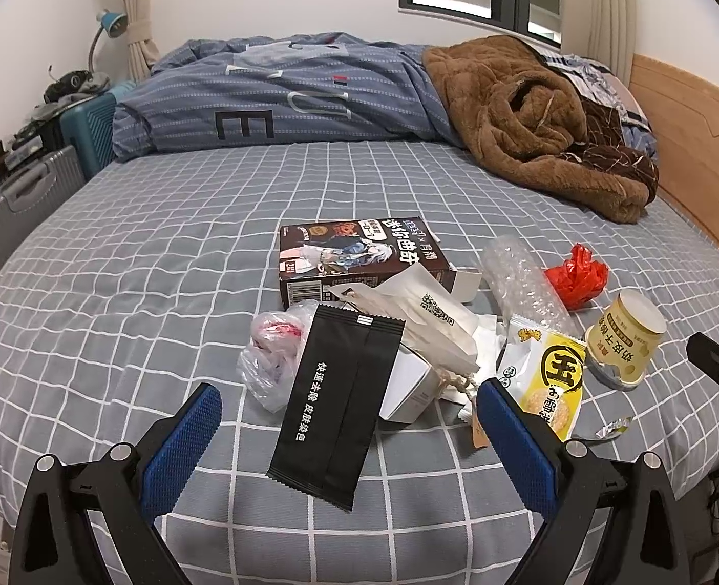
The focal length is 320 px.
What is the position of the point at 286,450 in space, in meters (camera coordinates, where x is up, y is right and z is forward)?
(-0.097, -0.044, 0.173)

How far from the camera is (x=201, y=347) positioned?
244mm

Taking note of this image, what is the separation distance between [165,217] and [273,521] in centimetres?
46.3

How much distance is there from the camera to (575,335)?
23.3cm

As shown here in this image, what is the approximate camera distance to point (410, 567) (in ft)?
0.44

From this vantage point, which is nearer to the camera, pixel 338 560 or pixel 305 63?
pixel 338 560

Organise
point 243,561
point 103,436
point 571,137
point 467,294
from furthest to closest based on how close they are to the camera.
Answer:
point 571,137
point 467,294
point 103,436
point 243,561

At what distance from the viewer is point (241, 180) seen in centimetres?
54.6

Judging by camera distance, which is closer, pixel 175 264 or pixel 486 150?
pixel 175 264

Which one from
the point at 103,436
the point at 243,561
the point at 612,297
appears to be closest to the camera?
the point at 243,561

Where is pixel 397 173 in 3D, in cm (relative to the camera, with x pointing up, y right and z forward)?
(23.7, 7.7, 59.2)

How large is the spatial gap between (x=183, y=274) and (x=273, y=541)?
28.9cm

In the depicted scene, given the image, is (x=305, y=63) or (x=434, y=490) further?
(x=305, y=63)

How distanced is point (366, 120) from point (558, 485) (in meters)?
0.81

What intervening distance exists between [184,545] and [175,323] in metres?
0.20

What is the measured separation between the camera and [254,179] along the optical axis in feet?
1.80

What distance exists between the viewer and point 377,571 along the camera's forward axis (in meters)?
0.13

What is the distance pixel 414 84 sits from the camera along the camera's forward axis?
2.232ft

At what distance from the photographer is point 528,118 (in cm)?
59.5

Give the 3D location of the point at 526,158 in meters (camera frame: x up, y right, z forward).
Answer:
(0.309, 0.387, 0.607)

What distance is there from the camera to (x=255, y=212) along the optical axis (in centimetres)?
43.2

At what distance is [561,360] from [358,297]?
17.0 cm

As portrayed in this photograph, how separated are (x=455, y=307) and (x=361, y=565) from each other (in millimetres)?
201
